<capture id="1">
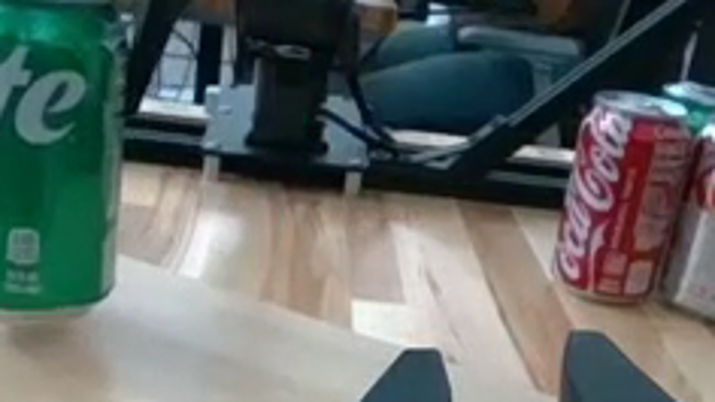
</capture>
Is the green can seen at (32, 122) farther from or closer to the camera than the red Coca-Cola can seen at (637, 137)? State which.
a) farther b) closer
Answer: b
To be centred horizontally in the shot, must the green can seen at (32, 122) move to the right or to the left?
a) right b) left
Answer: a
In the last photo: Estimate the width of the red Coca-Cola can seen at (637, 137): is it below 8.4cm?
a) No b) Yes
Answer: b
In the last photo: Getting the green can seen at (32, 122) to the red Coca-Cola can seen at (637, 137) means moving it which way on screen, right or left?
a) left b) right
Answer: b
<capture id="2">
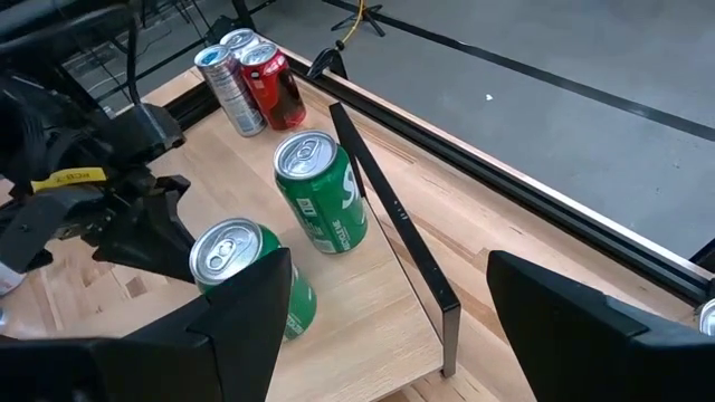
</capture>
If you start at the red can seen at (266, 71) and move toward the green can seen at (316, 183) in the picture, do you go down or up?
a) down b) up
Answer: a
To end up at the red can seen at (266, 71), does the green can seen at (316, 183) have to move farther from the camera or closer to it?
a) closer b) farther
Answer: b
